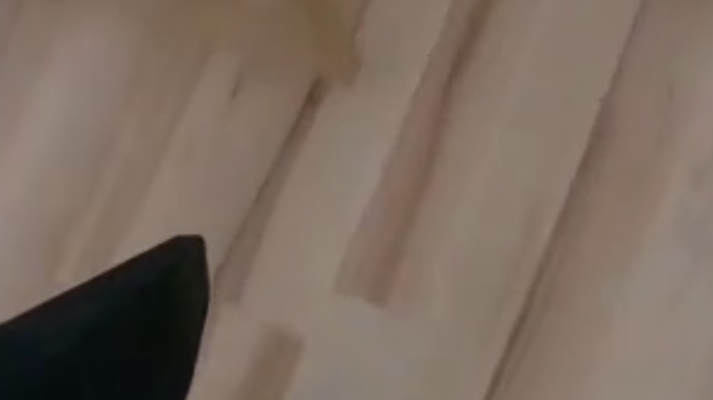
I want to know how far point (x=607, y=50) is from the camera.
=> 391mm.
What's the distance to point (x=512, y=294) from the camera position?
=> 384mm.
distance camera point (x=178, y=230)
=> 414mm.
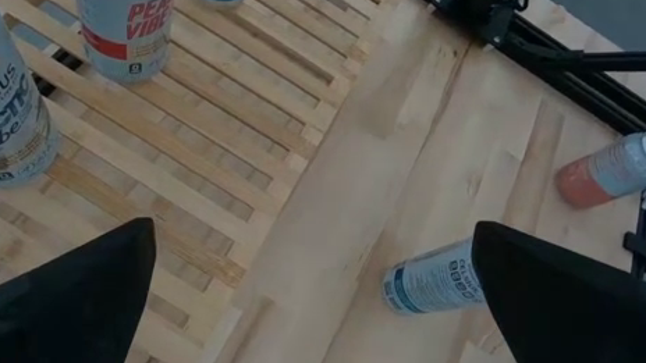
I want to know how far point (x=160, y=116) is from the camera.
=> 312mm.
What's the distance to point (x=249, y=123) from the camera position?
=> 331mm.
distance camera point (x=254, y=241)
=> 302mm.
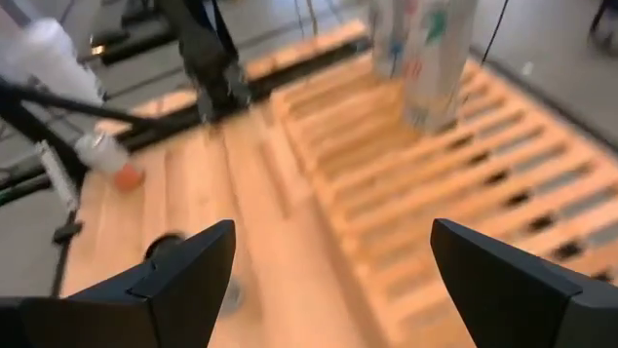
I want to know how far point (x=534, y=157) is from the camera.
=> 311mm.
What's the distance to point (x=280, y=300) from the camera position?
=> 439mm.
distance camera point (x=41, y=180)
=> 719mm.
